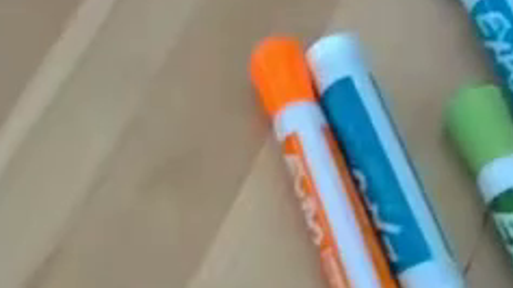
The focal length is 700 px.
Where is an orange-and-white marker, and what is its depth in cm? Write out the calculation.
Location: (358, 273)
Endpoints: (308, 225), (360, 206)
Apparent span = √((360 - 308)² + (225 - 206)²) = 55 px
Real span ≈ 1.7 cm
Depth = focal length · real span / apparent span = 700 · 1.7 / 55 = 21.6 cm
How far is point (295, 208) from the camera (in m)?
0.23
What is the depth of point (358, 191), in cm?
21.5
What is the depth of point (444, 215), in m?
0.22
